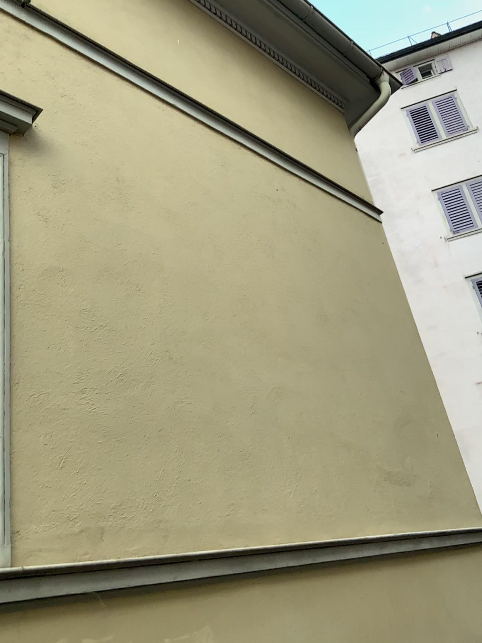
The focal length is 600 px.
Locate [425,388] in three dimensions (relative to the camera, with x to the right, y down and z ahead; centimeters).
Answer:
(148, 54, 480)

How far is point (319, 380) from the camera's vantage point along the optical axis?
380 cm

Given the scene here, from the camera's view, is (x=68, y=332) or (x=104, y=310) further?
(x=104, y=310)

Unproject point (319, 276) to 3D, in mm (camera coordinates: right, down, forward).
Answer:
(578, -329, 4382)

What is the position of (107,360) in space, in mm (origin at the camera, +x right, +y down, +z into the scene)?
(-598, 175, 2680)

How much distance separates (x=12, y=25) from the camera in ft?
10.3

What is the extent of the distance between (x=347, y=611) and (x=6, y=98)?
9.94 feet

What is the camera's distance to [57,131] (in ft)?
10.1

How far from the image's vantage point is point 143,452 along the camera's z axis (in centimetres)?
261

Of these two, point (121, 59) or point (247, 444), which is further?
point (121, 59)

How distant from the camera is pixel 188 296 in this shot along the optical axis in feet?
10.7

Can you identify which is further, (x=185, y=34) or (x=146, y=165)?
(x=185, y=34)

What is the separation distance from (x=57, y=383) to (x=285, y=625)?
1.52 m

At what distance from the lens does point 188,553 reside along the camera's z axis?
2.51 meters

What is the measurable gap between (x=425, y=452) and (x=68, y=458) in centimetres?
290

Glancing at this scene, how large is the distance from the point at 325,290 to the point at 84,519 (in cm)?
258

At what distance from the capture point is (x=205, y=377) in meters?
3.09

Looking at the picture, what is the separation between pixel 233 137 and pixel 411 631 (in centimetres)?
342

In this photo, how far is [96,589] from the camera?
2.16 metres

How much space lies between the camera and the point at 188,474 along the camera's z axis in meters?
2.74

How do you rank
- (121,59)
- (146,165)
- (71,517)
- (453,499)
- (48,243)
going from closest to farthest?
(71,517)
(48,243)
(146,165)
(121,59)
(453,499)

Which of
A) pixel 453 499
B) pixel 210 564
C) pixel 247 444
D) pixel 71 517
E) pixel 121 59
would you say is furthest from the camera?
pixel 453 499

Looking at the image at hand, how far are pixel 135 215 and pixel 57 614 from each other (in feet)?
6.44
